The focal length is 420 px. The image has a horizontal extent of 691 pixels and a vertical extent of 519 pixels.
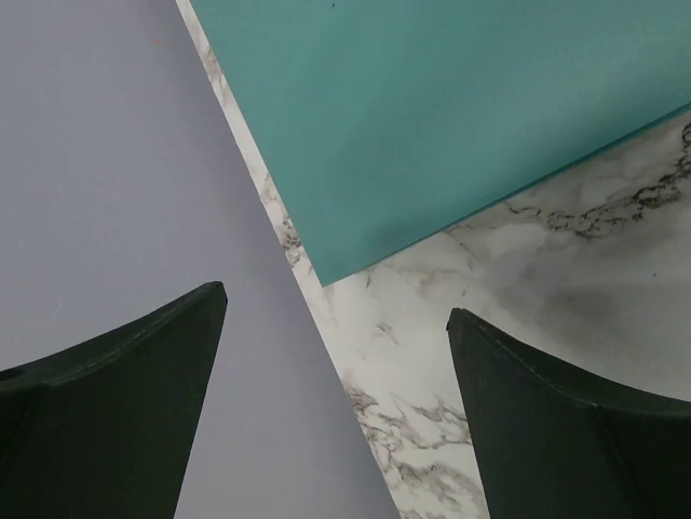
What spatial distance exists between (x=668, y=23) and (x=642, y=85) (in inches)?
0.49

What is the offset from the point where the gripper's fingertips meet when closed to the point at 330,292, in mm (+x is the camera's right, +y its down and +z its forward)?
(-5, -1, 119)

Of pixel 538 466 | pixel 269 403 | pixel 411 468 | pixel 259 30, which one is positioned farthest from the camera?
pixel 269 403

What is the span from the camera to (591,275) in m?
0.126

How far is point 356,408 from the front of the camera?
30.3 centimetres

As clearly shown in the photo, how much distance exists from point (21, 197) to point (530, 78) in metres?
0.298

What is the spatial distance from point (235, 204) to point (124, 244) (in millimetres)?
83

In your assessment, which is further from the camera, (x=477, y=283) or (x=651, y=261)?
(x=477, y=283)

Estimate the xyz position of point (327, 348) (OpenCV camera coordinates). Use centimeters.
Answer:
(-1.5, 6.0, 30.5)

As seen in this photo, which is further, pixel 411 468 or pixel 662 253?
pixel 411 468

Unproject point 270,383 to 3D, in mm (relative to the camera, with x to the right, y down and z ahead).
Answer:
(-58, 88, 314)

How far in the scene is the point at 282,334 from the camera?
1.063ft

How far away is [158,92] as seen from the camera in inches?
12.41

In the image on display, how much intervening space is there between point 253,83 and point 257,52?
16 millimetres

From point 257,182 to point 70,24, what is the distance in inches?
6.80

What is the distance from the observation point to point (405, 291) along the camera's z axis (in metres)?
0.204

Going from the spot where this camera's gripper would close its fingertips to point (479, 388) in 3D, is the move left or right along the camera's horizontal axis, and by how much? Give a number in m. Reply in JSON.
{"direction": "right", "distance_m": 0.042}

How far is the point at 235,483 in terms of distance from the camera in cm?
29.2

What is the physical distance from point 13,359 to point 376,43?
268 millimetres

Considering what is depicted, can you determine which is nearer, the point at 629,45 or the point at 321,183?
the point at 629,45

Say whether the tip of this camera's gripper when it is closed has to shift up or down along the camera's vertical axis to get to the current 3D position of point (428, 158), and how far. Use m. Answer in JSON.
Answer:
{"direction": "up", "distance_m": 0.058}

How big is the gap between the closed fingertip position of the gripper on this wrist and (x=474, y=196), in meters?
0.066

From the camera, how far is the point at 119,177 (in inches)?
11.53

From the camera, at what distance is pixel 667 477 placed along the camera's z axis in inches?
2.04

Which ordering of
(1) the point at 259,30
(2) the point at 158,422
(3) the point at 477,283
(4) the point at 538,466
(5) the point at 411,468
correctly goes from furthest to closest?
1. (5) the point at 411,468
2. (1) the point at 259,30
3. (3) the point at 477,283
4. (2) the point at 158,422
5. (4) the point at 538,466

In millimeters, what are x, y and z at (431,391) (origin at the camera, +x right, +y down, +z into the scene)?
(43, 65, 217)

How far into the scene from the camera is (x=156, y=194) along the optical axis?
11.89 inches
